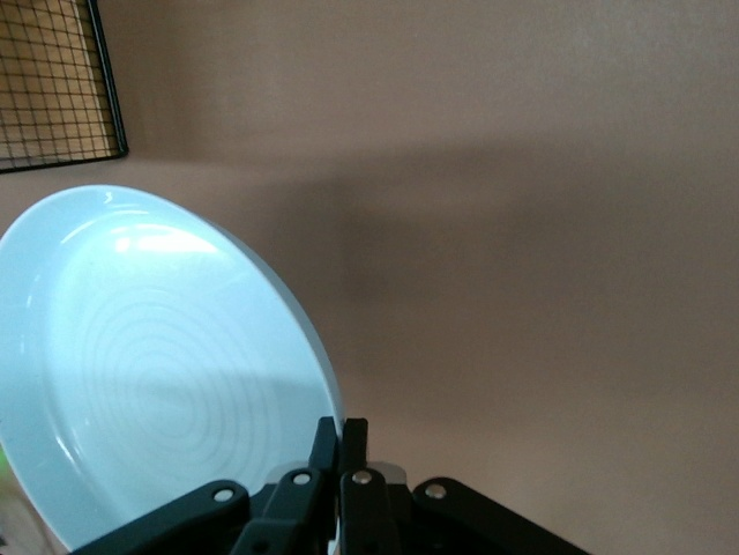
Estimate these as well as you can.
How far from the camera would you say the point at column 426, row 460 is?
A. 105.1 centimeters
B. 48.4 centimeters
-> B.
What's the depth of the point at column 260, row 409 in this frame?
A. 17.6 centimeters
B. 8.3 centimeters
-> A.
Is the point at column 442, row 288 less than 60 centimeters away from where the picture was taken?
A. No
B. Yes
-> B.
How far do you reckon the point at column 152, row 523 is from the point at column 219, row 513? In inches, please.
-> 0.6 inches
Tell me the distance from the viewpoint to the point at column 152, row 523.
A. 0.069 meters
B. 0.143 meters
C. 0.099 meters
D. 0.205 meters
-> C.
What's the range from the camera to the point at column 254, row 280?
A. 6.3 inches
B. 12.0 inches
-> A.
